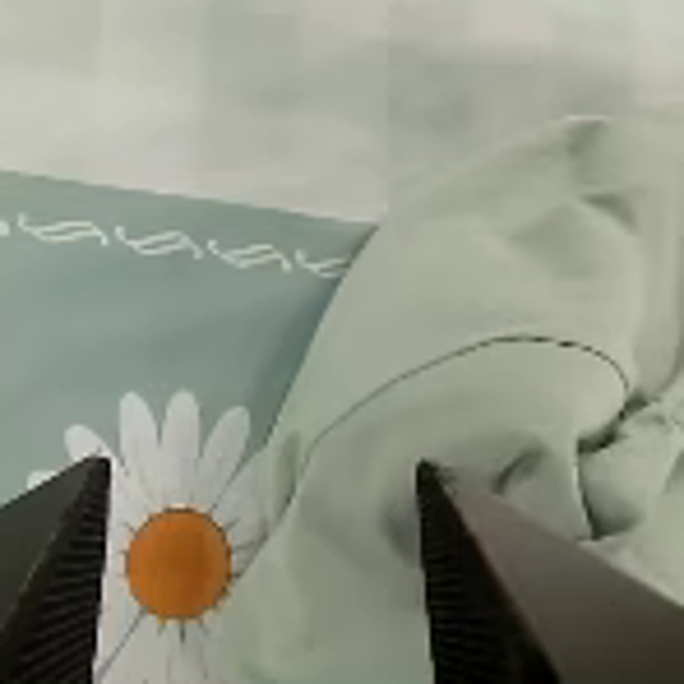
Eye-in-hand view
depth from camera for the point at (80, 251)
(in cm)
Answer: 38.3 centimeters
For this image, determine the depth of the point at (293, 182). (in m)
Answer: 0.419 meters
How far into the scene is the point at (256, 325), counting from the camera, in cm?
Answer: 40.6 centimeters
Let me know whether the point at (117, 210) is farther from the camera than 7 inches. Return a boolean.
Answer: true
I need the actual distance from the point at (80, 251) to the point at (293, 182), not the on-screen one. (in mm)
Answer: 86 millimeters
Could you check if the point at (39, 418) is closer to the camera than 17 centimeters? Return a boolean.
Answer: false
